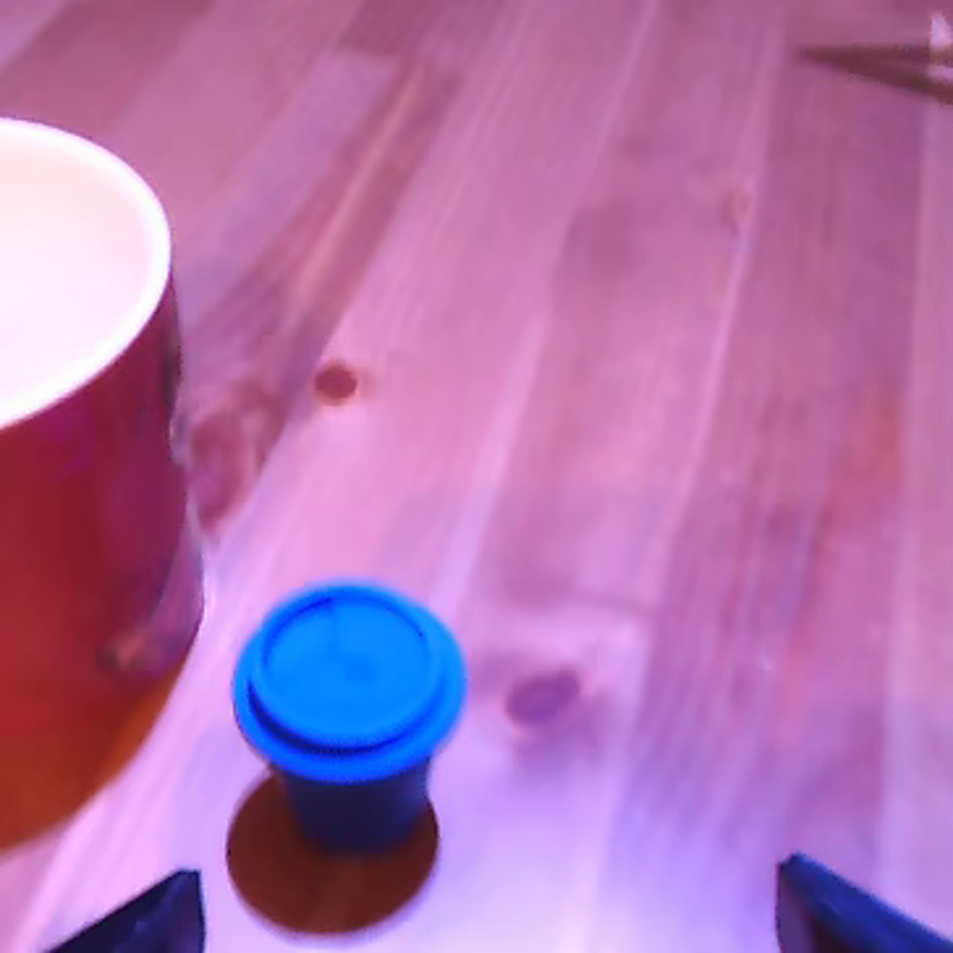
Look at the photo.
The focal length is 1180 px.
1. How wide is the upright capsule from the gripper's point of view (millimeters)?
about 34 mm
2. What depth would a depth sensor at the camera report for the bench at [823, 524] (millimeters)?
about 261 mm
